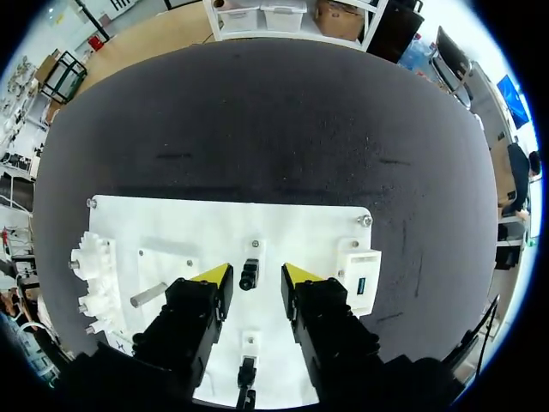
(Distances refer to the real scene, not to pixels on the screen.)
(1) Tell me how far it is between the spot at column 419, row 225 and the spot at column 271, row 127. A rough figure will do.
Solution: It comes to 18cm.
(2) Is the spot at column 264, row 281 less than 7cm out from the lens? Reply YES or NO.
Solution: NO
(3) Distance of the spot at column 176, row 274 from camera < 30cm? Reply YES or NO.
Solution: YES
(4) Estimate the camera's range to the spot at column 419, row 225. A rough figure will do.
Solution: About 14cm from the camera.
(5) Which is further into the scene, the spot at column 266, row 271 or the spot at column 271, row 127?
Solution: Looks like the spot at column 271, row 127.
(6) From this vantage point, how far off is the spot at column 177, row 94? A rough figure will do.
Solution: Close to 16cm.
(7) Depth estimate for the spot at column 291, row 53, please. A rough figure will do.
Solution: The spot at column 291, row 53 sits about 16cm away.
